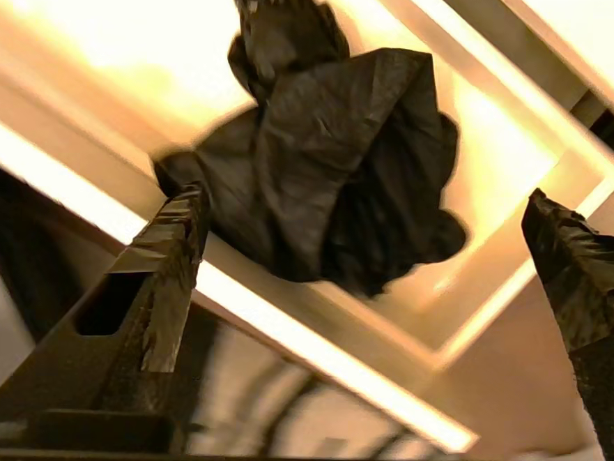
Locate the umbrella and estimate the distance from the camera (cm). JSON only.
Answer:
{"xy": [333, 163], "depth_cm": 27.3}

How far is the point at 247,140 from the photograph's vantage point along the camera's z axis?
302 millimetres

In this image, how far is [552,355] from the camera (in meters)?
0.751

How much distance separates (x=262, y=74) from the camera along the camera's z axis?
0.307 m

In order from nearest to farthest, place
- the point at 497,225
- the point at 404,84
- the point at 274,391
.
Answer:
the point at 404,84, the point at 497,225, the point at 274,391

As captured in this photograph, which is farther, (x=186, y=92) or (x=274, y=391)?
(x=274, y=391)

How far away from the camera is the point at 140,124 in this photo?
350mm

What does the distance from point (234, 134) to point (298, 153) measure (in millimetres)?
56

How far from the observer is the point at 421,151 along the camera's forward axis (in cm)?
30.5

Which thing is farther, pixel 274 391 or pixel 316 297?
pixel 274 391

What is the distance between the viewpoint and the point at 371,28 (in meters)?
0.334

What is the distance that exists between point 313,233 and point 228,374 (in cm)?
54.5

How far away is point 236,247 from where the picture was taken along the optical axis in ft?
1.047

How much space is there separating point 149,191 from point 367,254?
0.160 metres

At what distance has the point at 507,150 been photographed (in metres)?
0.356

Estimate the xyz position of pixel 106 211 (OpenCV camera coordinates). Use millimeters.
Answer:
(-122, -12, 278)

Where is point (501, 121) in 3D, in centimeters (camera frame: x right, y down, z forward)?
(15.7, -8.7, 35.0)

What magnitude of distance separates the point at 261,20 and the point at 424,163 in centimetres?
14.8
